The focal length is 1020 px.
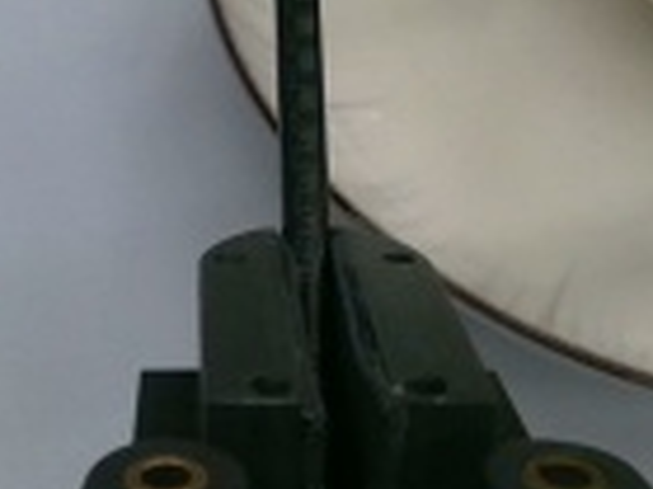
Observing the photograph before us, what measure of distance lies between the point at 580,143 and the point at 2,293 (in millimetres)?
104

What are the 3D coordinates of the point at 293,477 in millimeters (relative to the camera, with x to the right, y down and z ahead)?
(-3, 17, 74)

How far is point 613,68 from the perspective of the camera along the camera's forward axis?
19.4 centimetres

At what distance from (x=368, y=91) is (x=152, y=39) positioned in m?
0.046

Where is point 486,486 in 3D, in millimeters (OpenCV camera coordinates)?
(10, 16, 69)

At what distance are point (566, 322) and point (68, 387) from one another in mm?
78

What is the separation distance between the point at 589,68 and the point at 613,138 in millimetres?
16

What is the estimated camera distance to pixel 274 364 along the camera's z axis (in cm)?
7.6

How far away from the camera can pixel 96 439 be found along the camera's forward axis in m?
0.157

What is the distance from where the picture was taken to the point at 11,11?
0.200 meters

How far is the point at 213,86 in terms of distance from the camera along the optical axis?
0.194m

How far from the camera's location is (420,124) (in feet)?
0.600

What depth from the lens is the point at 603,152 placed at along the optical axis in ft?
0.604

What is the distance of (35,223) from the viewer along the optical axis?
0.176 metres

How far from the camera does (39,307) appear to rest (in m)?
0.168

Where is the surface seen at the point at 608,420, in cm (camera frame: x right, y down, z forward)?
(4.4, 2.8, 16.6)
